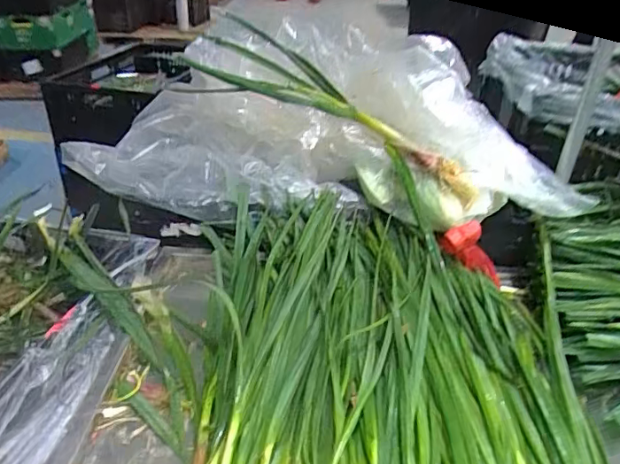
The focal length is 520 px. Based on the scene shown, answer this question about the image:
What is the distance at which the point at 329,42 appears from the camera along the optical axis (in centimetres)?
92.2

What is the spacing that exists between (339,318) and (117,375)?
0.257 m

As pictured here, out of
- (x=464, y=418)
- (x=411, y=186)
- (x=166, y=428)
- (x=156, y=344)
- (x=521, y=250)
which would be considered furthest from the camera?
(x=521, y=250)

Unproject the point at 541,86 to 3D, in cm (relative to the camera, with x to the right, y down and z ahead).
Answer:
(36.8, -23.2, 82.5)

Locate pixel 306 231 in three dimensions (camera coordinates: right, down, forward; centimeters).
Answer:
(-0.5, -0.1, 67.3)

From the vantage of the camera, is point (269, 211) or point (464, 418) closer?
point (464, 418)

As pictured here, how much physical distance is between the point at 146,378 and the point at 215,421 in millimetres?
117

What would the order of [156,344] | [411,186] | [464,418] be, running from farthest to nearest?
[411,186]
[156,344]
[464,418]

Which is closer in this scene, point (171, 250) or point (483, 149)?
point (483, 149)

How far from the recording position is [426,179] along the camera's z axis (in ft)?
2.206

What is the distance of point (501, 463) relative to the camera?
17.26 inches

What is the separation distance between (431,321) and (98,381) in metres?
0.370

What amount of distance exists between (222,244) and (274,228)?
9.0 cm

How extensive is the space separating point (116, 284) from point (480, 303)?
461mm

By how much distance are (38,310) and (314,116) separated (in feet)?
1.558

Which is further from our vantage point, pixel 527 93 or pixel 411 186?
pixel 527 93

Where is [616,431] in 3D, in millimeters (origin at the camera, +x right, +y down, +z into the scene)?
(338, 220, 572)

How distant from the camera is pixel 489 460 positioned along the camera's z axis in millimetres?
441

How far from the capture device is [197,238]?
0.781 meters

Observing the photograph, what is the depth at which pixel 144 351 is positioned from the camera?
1.999 feet

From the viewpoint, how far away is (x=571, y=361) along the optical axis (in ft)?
1.937

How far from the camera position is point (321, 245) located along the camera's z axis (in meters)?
0.664

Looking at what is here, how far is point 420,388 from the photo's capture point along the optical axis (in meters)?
0.497
